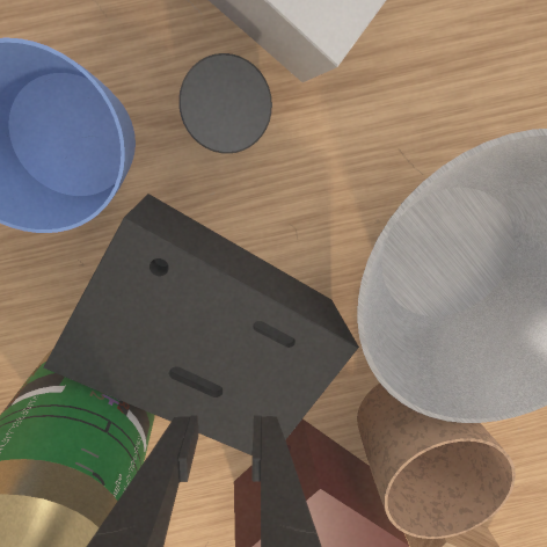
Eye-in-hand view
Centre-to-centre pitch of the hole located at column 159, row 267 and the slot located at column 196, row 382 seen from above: 2.1 inches
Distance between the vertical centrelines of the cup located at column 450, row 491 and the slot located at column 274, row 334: 4.9 inches
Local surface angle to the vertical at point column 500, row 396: 26 deg
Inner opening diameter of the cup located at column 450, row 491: 2.5 inches
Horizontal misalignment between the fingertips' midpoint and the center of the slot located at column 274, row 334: 0.8 inches
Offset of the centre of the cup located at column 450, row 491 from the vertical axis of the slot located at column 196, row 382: 5.4 inches
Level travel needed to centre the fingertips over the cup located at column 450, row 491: 5.5 inches
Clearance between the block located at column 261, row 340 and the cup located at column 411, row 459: 2.1 inches
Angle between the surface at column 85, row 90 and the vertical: 90 deg
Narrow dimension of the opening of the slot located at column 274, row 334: 0.2 inches
